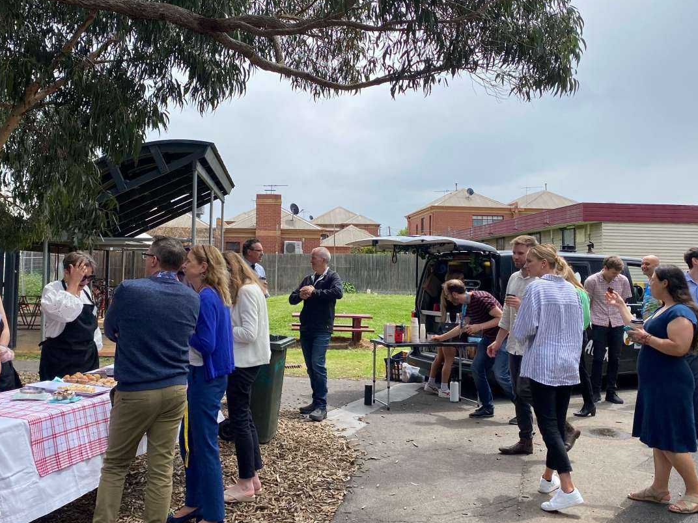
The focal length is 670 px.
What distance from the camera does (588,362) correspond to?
8697 millimetres

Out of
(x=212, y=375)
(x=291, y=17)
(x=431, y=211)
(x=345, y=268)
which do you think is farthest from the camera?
(x=431, y=211)

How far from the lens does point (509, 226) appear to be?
34019 mm

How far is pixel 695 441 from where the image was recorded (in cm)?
463

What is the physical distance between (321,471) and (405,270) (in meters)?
25.8

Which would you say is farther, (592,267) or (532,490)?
(592,267)

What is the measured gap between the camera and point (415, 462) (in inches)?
238

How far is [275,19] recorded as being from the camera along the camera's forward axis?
6980mm

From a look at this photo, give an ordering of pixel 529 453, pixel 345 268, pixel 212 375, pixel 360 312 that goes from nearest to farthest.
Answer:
pixel 212 375
pixel 529 453
pixel 360 312
pixel 345 268

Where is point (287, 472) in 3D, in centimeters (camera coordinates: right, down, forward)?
(-51, 176, 562)

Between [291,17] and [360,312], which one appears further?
[360,312]

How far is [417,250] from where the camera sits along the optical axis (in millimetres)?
9258

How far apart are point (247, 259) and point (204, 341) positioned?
11.1 ft

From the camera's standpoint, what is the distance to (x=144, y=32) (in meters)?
8.77

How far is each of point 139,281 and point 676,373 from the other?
11.9ft

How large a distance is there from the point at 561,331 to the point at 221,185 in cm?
1274

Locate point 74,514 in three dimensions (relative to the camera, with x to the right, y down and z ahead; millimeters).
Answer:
(-1920, 1768, 4691)

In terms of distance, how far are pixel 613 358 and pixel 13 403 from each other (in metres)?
6.95

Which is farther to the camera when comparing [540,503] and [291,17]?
[291,17]

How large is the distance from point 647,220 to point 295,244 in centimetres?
2706

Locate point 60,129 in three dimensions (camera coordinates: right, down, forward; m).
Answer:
(-3.90, -1.79, 8.98)

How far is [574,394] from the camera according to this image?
30.1ft

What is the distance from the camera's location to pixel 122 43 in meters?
9.17
